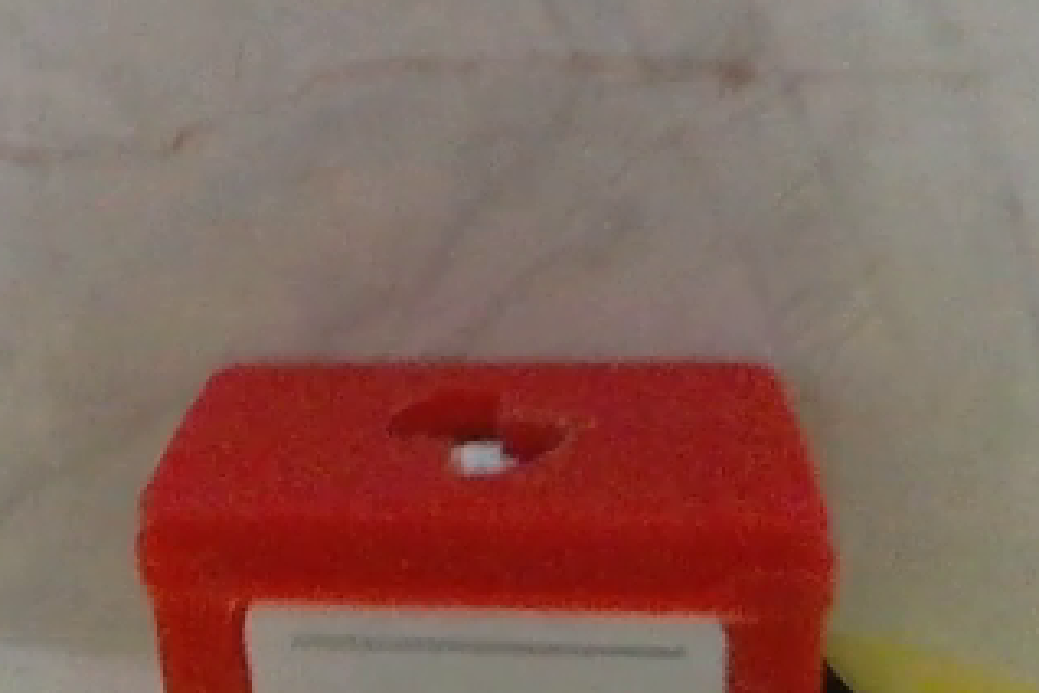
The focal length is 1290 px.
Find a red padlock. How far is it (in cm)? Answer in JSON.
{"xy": [491, 619], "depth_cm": 7.1}
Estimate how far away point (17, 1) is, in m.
0.09
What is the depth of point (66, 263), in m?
0.09
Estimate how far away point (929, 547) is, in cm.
8.7
